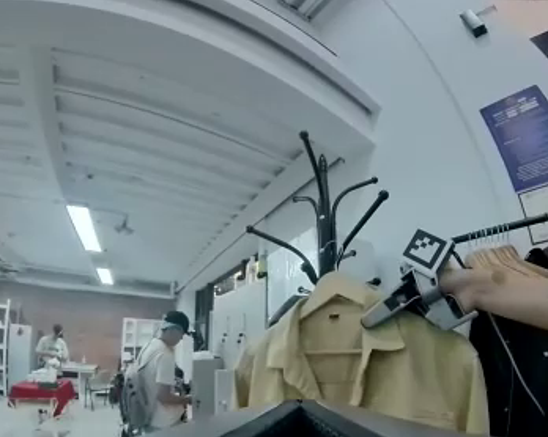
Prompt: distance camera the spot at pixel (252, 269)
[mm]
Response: 1466

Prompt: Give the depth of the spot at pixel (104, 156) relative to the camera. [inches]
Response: 73.2

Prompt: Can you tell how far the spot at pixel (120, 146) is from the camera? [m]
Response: 1.796

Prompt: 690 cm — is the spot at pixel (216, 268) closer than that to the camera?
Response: Yes

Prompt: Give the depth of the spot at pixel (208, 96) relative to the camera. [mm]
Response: 1505

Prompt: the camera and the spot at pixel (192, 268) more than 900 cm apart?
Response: No

